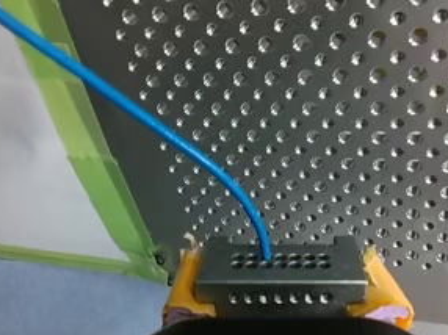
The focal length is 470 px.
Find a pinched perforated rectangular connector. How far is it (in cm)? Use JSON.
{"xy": [306, 284], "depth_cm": 12.1}
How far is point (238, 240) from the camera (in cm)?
38.3
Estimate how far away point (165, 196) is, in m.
0.37
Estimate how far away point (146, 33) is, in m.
0.28
